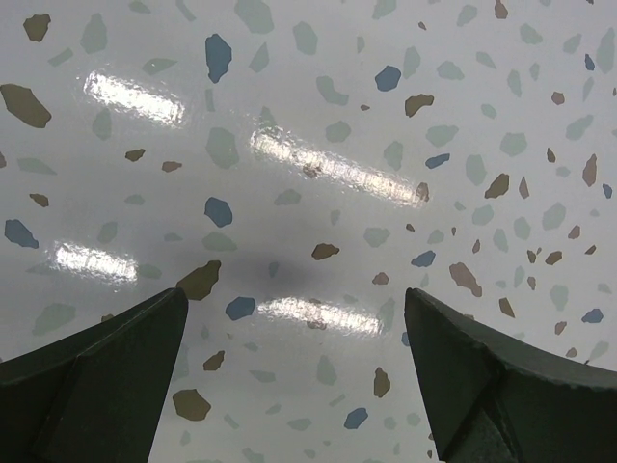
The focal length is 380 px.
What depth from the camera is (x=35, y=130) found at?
162 mm

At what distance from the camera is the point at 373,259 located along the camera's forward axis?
21.3 centimetres

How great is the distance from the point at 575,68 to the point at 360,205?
0.17 metres

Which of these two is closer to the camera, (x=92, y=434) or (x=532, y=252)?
(x=92, y=434)

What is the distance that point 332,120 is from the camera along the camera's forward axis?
0.643ft

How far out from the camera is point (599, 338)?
0.27 m

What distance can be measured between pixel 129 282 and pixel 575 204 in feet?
0.90

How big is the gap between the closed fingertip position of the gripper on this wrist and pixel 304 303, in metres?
0.06

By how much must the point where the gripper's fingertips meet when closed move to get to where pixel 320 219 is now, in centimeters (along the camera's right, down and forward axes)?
(1.1, -3.3, 5.4)

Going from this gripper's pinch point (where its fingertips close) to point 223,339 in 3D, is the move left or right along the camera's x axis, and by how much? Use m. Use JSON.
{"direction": "left", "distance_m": 0.040}

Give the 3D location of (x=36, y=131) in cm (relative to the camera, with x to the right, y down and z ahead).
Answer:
(-12.1, -4.5, 16.2)

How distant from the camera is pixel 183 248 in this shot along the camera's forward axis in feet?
0.61

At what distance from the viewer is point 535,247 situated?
243mm

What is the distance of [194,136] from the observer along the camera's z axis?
179 millimetres

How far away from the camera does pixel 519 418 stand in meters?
0.07

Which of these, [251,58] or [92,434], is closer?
[92,434]

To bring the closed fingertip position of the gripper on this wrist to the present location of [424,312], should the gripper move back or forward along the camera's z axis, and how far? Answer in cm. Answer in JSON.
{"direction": "back", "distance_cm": 2.5}

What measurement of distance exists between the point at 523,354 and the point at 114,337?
0.10 metres

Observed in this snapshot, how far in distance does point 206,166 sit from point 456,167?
0.14 metres

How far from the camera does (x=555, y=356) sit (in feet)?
0.27

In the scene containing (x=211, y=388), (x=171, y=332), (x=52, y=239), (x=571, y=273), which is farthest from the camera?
(x=571, y=273)

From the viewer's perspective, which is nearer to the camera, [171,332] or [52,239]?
[171,332]

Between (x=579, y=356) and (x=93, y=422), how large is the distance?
307mm

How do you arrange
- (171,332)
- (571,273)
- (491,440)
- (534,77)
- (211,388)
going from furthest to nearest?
(571,273) → (534,77) → (211,388) → (171,332) → (491,440)

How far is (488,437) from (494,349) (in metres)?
0.02

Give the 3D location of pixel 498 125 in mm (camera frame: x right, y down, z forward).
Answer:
(110, -65, 224)

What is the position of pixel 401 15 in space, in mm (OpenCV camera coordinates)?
(46, -117, 198)
